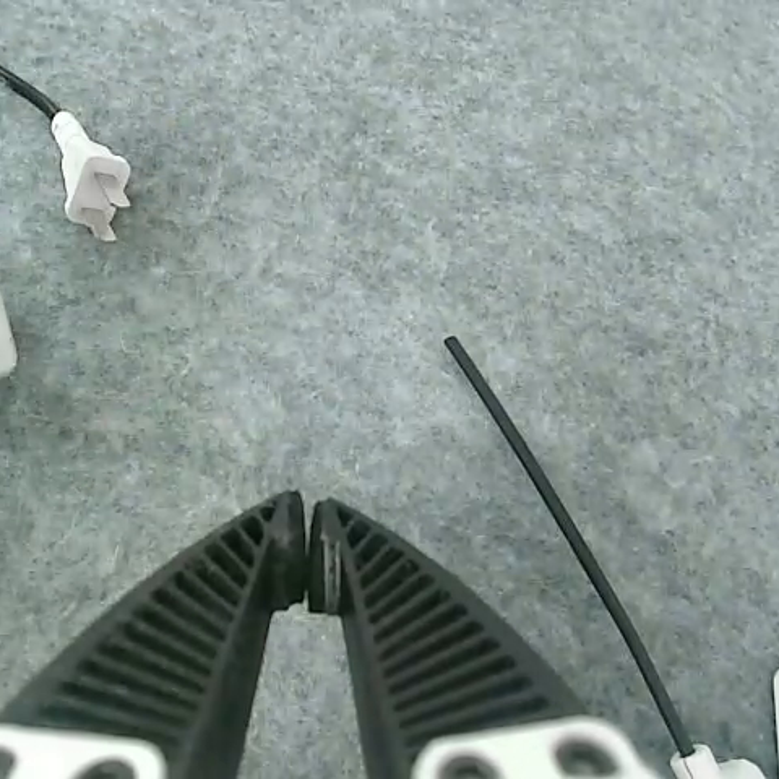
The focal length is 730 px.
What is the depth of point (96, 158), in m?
0.216
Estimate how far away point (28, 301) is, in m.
0.221
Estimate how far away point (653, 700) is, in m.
0.205
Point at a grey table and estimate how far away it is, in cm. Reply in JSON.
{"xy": [477, 195], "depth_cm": 26.3}
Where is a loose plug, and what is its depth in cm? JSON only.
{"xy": [93, 179], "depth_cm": 22.1}
